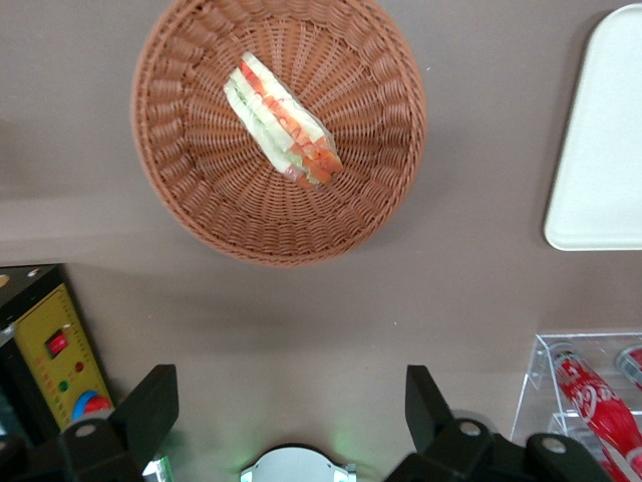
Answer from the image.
How much is the distance from the surface at x=477, y=22 to the surface at x=308, y=277, in mm? Roughly is fine. Leave out the unit. -> 347
Give me the range from the camera to the surface at x=292, y=376. Answer in mm. Roughly is fine. Leave out the unit. -> 595
Tell me the distance from the camera to the surface at x=589, y=379. Answer in mm. Roughly is fine. Leave out the unit. -> 495
the surface at x=477, y=22 or the surface at x=368, y=459 nearer to camera -> surface at x=477, y=22
The surface at x=76, y=239 vs the surface at x=174, y=72: is the first one nearer the camera? -> nope
depth from camera for the surface at x=308, y=277
Answer in mm. Roughly is fine. Leave out the unit. -> 522
Between the surface at x=292, y=376 and the surface at x=368, y=459, what's the distance, in mm? Roughly is fine. Leave out the unit. -> 226
